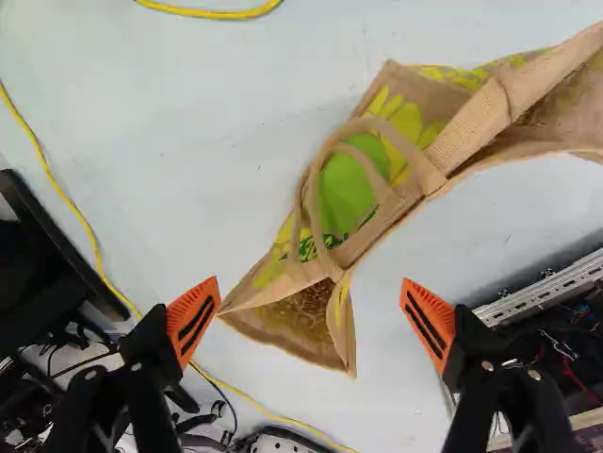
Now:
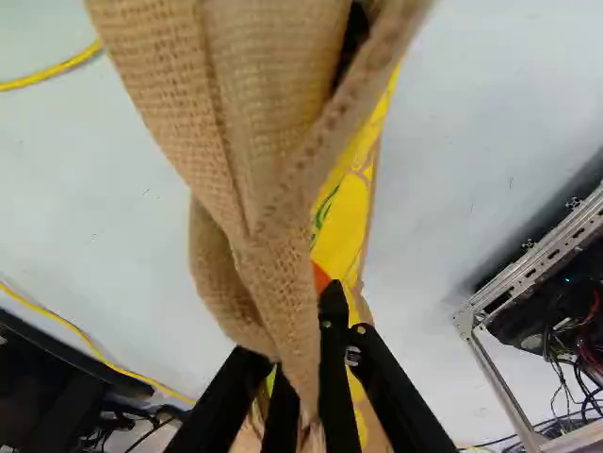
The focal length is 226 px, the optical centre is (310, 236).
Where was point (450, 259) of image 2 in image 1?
[438, 285]
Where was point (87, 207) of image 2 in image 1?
[170, 130]
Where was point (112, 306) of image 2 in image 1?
[139, 222]
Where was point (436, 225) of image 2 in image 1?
[439, 252]
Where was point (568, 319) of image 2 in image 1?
[515, 360]
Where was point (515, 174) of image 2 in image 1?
[511, 234]
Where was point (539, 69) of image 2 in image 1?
[555, 163]
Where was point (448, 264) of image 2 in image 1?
[435, 289]
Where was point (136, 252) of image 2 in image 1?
[189, 183]
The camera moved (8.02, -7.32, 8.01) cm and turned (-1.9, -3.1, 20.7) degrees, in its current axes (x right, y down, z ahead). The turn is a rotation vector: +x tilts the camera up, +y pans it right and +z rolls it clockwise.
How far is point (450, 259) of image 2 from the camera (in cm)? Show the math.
Same point in image 1: (438, 285)
Lens distortion: small
With the camera's turn undone = (438, 285) rotated by (1.9, 3.1, -20.7) degrees = (462, 227)
Parallax in y = 227 − 259 = -32 px
Pixels from centre = 227 − 236 = -9 px
Depth = (focal length × move down − pixels from centre × move ahead) / parallax = (226 × (-7.32) − (-9) × 8.01) / (-32) = (-1654.32 − (-72.09)) / (-32) = -1582.23 / (-32) = 49.4 cm
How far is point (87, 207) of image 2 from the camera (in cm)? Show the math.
Same point in image 1: (170, 130)
Lens distortion: too large to triangulate
Depth ≈ 41.9 cm
